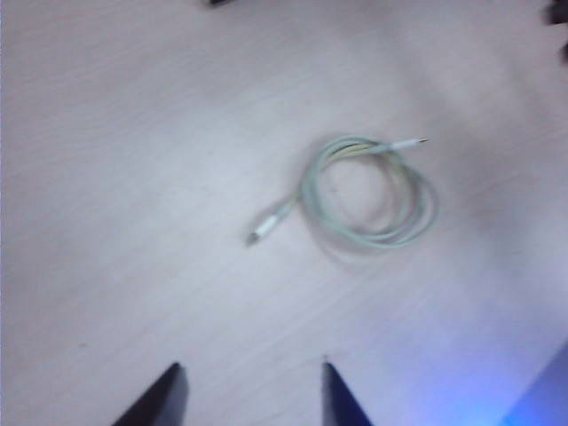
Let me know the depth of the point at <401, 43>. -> 29.9 centimetres
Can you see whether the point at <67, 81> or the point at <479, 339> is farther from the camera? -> the point at <479, 339>
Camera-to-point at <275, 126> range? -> 25.4 centimetres
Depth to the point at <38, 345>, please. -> 19.2 centimetres
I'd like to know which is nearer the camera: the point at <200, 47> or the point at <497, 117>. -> the point at <200, 47>
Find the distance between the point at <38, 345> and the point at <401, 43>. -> 29.6 centimetres
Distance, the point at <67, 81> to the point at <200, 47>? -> 7.8 centimetres
